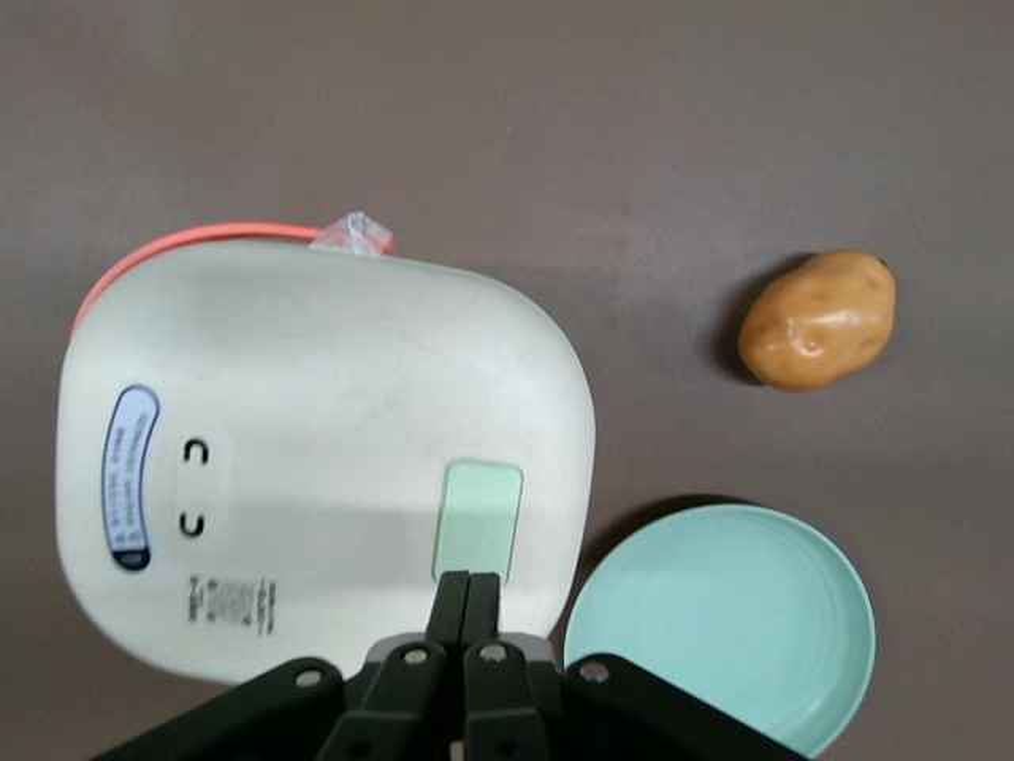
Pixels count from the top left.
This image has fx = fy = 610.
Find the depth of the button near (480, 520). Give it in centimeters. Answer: 20.2 centimeters
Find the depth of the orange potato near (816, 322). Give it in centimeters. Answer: 32.4 centimeters
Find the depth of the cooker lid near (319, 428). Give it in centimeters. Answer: 19.6 centimeters
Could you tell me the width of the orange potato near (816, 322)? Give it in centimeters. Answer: 8.8 centimeters
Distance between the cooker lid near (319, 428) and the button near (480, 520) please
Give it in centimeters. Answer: 6.0 centimeters
